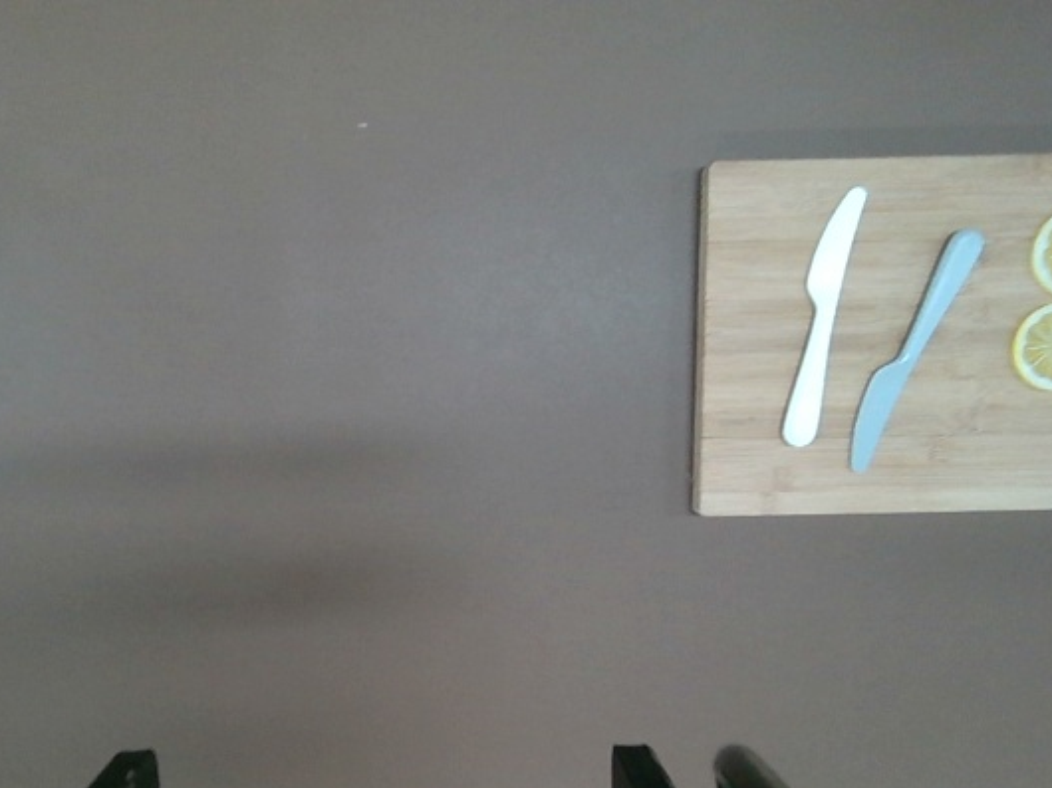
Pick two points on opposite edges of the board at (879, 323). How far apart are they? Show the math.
Actual size ≈ 23.6 cm
Opposite edges: (879, 159), (879, 511)
Size in the image = 511 − 159 = 352 px
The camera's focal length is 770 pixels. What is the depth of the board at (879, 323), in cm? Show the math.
Distance = focal length × actual size / size in the image = 770 × 23.6 / 352 = 51.6 cm
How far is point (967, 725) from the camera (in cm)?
57.4
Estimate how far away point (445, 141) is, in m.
0.514
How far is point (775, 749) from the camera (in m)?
0.577
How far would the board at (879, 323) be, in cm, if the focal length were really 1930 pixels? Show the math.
Distance = focal length × actual size / size in the image = 1930 × 23.6 / 352 = 129.4 cm
